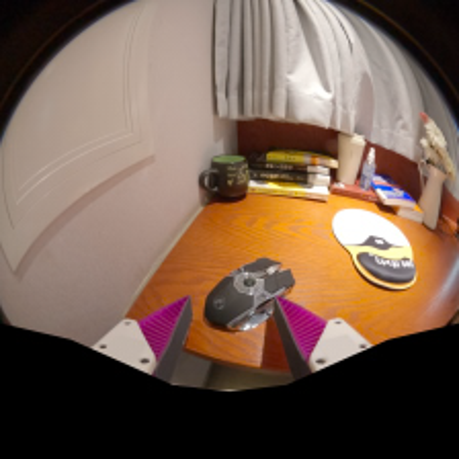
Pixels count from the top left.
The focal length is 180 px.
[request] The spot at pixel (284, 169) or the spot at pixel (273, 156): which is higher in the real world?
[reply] The spot at pixel (273, 156)
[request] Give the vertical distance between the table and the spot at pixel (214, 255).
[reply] Roughly 0.0 centimeters
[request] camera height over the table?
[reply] Roughly 20.5 centimeters
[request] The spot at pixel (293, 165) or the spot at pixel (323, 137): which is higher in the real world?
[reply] The spot at pixel (323, 137)
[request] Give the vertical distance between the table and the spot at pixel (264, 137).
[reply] Roughly 11.9 centimeters
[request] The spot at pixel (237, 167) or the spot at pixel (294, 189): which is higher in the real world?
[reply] The spot at pixel (237, 167)
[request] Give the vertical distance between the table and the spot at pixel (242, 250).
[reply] Roughly 0.0 centimeters
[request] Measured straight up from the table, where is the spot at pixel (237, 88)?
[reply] Roughly 28.3 centimeters
